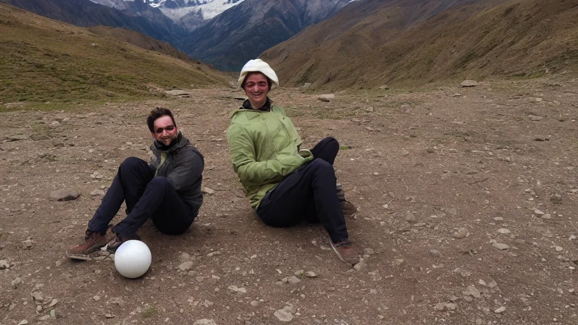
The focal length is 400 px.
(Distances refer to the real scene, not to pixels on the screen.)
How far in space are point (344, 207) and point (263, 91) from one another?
6.24 ft

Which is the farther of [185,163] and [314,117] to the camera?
[314,117]

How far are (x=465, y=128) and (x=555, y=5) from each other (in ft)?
94.7

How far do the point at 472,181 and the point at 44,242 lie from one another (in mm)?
6404

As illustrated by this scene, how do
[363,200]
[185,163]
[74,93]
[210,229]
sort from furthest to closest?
[74,93], [363,200], [210,229], [185,163]

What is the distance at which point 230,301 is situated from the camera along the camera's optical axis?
3885 mm

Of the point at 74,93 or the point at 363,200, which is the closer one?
the point at 363,200

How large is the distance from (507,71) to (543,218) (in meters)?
16.4

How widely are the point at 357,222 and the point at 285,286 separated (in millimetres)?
1752

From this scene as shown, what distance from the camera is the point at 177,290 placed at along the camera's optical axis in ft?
13.0

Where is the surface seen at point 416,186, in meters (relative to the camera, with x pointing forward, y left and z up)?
(6.80, -2.16, -0.41)

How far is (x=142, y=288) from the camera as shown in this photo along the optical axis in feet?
13.0

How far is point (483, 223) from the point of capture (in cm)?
538

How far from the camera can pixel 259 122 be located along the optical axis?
4.72m

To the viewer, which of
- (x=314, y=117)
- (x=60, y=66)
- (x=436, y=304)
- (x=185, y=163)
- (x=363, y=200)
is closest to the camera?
(x=436, y=304)

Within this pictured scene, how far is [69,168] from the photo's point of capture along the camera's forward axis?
7586 millimetres

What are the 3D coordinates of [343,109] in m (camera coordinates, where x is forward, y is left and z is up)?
(13.83, -1.87, 1.82)

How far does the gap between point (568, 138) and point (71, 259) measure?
9.95 meters

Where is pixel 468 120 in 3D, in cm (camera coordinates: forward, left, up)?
(1110, -497, 116)

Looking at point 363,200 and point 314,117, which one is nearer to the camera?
point 363,200

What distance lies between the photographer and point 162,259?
14.6 ft

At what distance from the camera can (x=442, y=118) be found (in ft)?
37.8

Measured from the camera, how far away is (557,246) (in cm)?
470
